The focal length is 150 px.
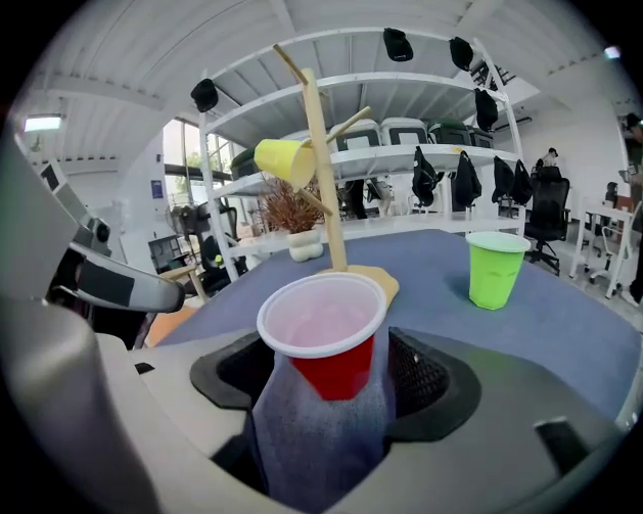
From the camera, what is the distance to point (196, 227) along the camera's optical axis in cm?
136.1

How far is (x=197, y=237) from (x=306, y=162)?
171.4cm

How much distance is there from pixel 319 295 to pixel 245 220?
6069 millimetres

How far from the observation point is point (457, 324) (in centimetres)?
11.7

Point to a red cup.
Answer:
(327, 335)

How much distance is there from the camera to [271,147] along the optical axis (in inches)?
7.14

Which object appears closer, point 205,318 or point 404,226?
point 205,318

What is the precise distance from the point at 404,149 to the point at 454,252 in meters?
0.563

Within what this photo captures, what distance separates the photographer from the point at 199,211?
135.4cm

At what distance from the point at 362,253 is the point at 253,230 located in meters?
5.608

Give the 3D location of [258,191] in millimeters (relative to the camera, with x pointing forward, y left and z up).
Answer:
(1062, 476, 485)

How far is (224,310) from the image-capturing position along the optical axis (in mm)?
240

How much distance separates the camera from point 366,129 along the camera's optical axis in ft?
2.204

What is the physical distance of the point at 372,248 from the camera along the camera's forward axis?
0.411 metres

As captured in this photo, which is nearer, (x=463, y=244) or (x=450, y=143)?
(x=463, y=244)

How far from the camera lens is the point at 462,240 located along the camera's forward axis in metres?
0.320

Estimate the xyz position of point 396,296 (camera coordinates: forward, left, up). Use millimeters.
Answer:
(190, -99, -54)

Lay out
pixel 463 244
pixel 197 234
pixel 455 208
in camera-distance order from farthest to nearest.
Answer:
1. pixel 455 208
2. pixel 197 234
3. pixel 463 244
